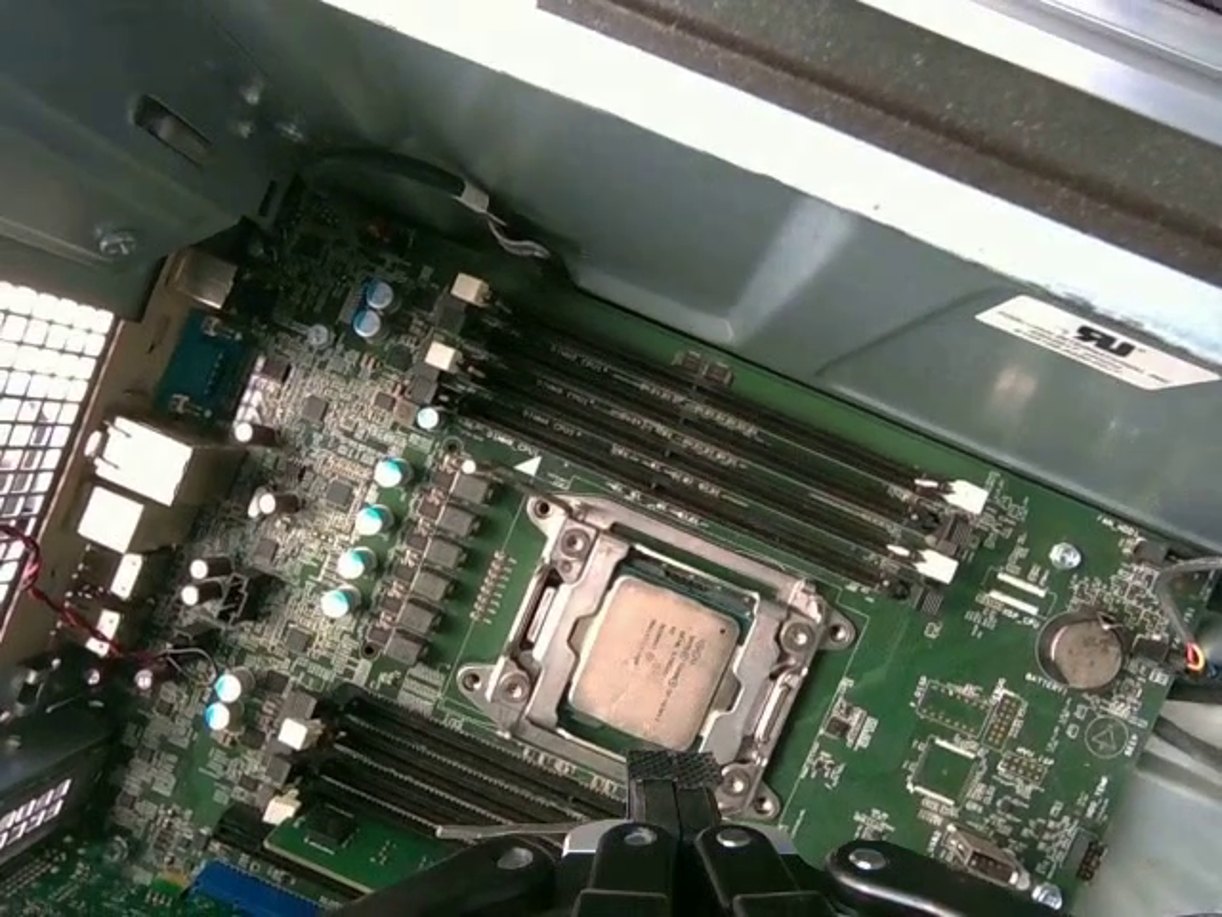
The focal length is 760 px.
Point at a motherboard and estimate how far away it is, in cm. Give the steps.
Pixel: (531, 535)
Edge pixels: (174, 556), (1104, 843)
Apparent span = √((1104 - 174)² + (843 - 556)²) = 973 px
Actual span ≈ 28.9 cm
Depth = focal length × actual span / apparent span = 760 × 28.9 / 973 = 22.6 cm
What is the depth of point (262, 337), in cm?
22.6
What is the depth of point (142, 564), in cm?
21.3
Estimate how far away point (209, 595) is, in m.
0.220
